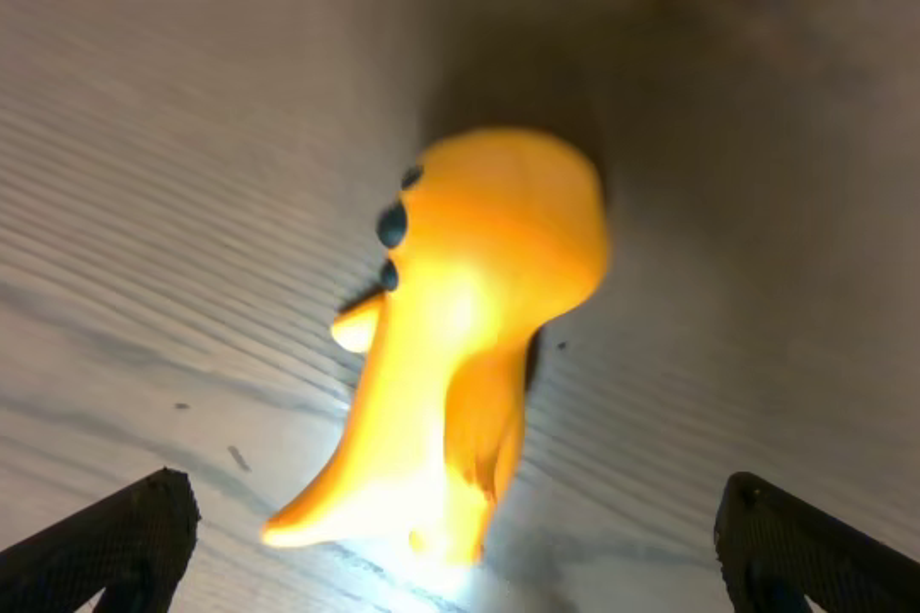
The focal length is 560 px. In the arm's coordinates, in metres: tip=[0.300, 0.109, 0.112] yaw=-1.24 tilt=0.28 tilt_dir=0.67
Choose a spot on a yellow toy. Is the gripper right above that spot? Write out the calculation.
Yellow toy: at (494, 237)
Spot straight below the gripper: (464, 392)
Offset right in the image ≈ 0.008 m
Offset up in the image ≈ 0.041 m
Image right, in the arm's axes = (cos(yaw), sin(yaw)) = (cos(-1.24), sin(-1.24)) = (0.325, -0.946)
Image up, in the arm's axes = (-sin(yaw), cos(yaw)) = (0.946, 0.325)
Move = offset right × image right + offset up × image up = 0.008 × (0.325, -0.946) + 0.041 × (0.946, 0.325) = (0.041, 0.006) m
Goal = tip + move = (0.300, 0.109) + (0.041, 0.006) = (0.341, 0.115) m
Length of the move = √(0.041² + 0.006²) = 0.041 m
Lined up (within 0.02 m)? 0.041 ≥ 0.02, so no
